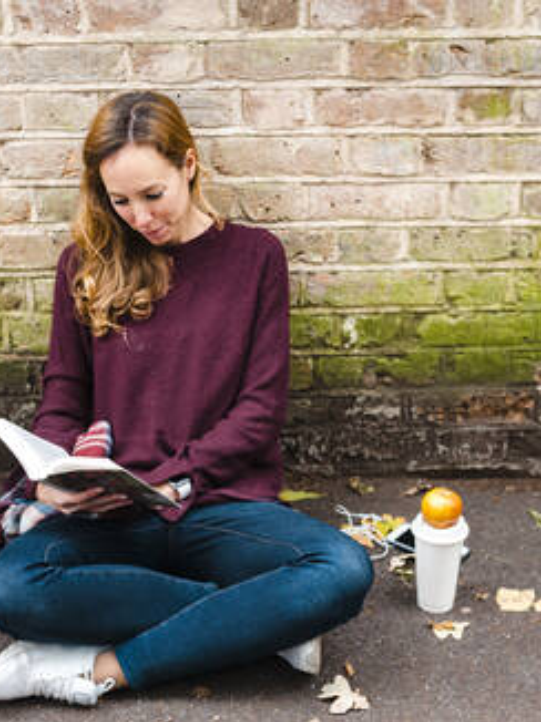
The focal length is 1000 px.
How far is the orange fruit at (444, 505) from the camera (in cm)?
287.5
